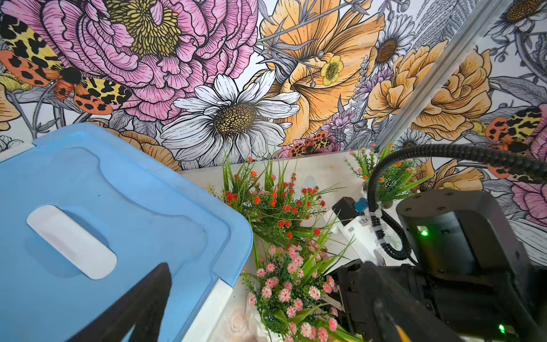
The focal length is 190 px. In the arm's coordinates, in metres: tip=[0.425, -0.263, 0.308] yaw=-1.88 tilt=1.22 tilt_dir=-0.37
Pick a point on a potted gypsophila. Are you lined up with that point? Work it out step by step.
Potted gypsophila: at (396, 185)
Where the gripper would land if it went straight down: (235, 330)
Gap right in the image ≈ 0.323 m
Gap up in the image ≈ 0.229 m
Image right, in the arm's axes = (cos(yaw), sin(yaw)) = (cos(-1.88), sin(-1.88)) = (-0.304, -0.953)
Image up, in the arm's axes = (-sin(yaw), cos(yaw)) = (0.953, -0.304)
Move = gap right * image right + gap up * image up = 0.323 * (-0.304, -0.953) + 0.229 * (0.953, -0.304) = (0.120, -0.377) m
Goal = tip + move = (0.425, -0.263) + (0.120, -0.377) = (0.545, -0.640) m
Distance to move = sqrt(0.120^2 + (-0.377)^2) = 0.396 m
Lined up (within 0.02 m)? 0.396 >= 0.02, so no
